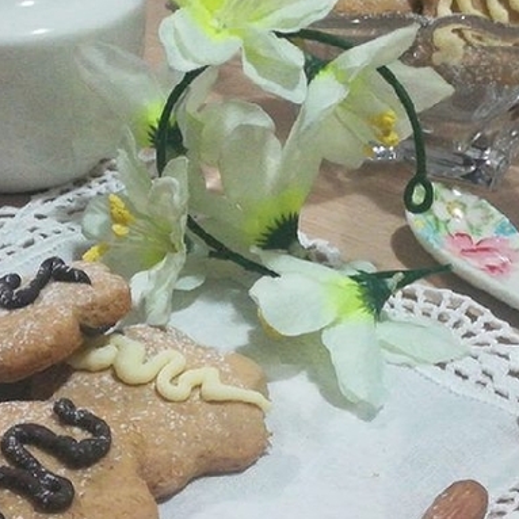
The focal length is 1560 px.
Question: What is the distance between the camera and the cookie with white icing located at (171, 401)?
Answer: 34.7cm

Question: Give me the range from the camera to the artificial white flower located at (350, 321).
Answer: 38.0cm

